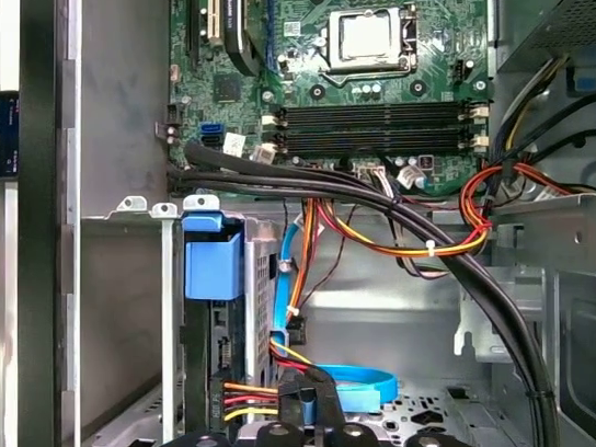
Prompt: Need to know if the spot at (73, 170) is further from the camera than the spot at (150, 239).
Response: no

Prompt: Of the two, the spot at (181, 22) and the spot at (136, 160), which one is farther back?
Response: spot at (181, 22)

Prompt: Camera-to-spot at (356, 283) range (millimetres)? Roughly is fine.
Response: 344

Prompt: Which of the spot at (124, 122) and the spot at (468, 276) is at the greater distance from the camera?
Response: spot at (124, 122)

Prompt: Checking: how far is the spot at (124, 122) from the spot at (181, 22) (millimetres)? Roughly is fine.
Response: 118

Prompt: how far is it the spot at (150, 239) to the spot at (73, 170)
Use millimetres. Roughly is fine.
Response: 132

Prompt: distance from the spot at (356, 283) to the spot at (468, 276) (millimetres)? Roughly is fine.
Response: 117

